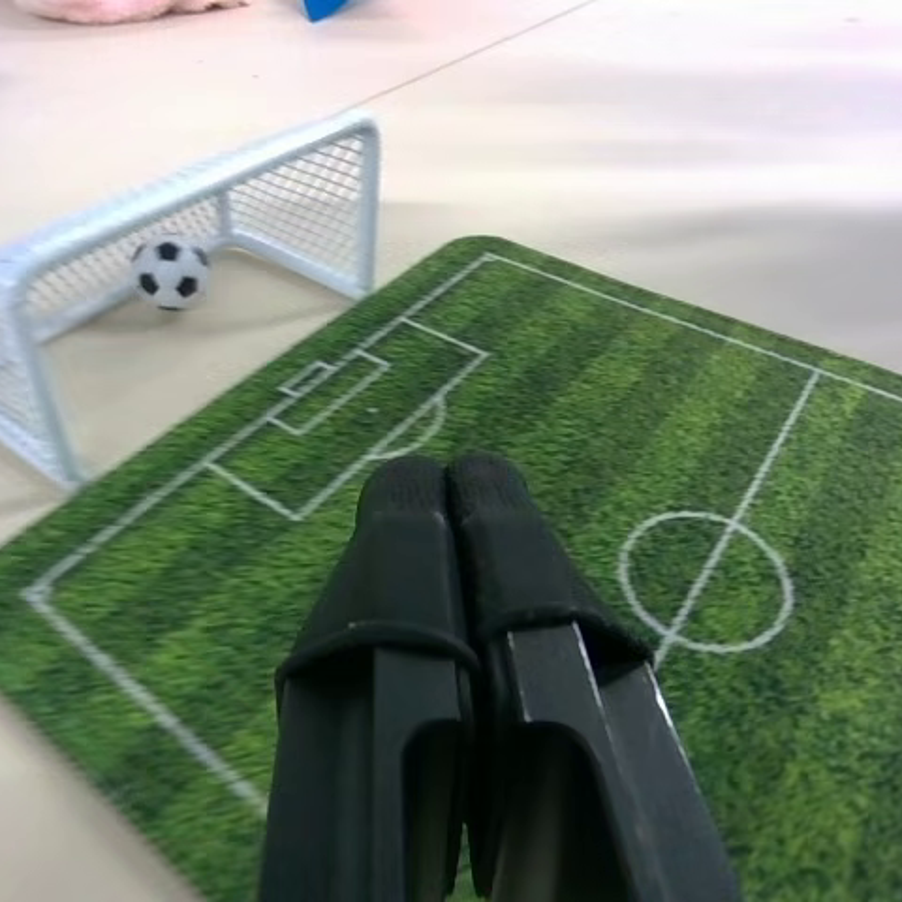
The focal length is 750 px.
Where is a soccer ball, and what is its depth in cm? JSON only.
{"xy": [171, 275], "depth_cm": 22.1}
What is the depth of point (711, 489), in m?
0.164
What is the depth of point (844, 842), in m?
0.109
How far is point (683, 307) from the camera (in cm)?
22.1
